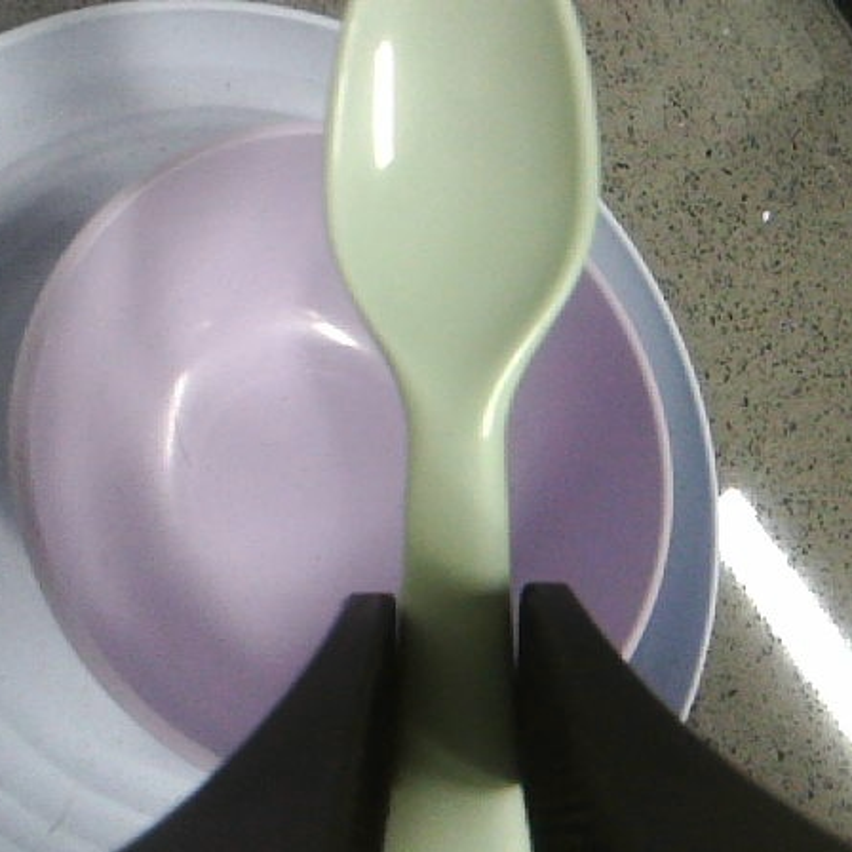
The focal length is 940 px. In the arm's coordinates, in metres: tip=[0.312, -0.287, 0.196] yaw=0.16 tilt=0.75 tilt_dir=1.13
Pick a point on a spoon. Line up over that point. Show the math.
Spoon: at (463, 170)
Going straight down, the gripper lands at: (457, 649)
Error right in the picture ≈ -0.003 m
Error up in the picture ≈ 0.063 m
Picture right, in the arm's axes = (cos(yaw), sin(yaw)) = (cos(0.16), sin(0.16)) = (0.987, 0.159)
Picture up, in the arm's axes = (-sin(yaw), cos(yaw)) = (-0.159, 0.987)
Move = error right × picture right + error up × picture up = -0.003 × (0.987, 0.159) + 0.063 × (-0.159, 0.987) = (-0.013, 0.062) m
Target = tip + move = (0.312, -0.287) + (-0.013, 0.062) = (0.299, -0.225) m
Length of the move = √((-0.013)² + 0.062²) = 0.063 m
Lined up before the move (within 0.02 m)? 0.063 ≥ 0.02, so no
